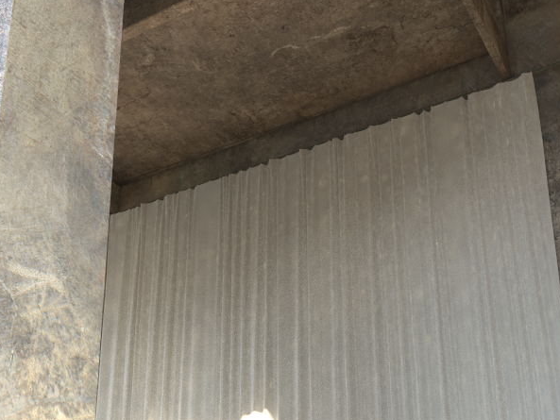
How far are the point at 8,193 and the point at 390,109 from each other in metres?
10.8

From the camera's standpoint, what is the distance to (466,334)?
10840 millimetres

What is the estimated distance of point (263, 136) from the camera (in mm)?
14549

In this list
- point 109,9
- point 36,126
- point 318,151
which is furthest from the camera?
point 318,151

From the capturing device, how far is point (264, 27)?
1236cm

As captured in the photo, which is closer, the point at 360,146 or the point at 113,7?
the point at 113,7

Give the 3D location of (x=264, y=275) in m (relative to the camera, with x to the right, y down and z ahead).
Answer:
(-0.24, 1.01, 13.04)

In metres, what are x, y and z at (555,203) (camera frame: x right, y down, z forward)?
(3.64, -0.07, 11.24)

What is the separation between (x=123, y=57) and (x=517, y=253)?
6.36 m

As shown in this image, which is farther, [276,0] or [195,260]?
[195,260]

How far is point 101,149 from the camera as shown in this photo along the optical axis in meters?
3.54

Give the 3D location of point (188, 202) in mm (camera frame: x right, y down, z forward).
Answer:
(-1579, -116, 14578)

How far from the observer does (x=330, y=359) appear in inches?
463

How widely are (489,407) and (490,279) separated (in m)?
1.75

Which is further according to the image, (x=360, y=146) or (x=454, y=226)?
(x=360, y=146)

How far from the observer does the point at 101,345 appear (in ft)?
46.6

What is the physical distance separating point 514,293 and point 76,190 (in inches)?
333

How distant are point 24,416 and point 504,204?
9.53 meters

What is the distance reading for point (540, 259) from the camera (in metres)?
10.8

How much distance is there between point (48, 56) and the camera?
3.42 metres

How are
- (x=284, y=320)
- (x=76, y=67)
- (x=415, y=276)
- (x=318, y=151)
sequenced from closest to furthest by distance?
(x=76, y=67), (x=415, y=276), (x=284, y=320), (x=318, y=151)

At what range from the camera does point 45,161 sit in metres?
3.22

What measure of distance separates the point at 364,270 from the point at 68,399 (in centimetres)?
939
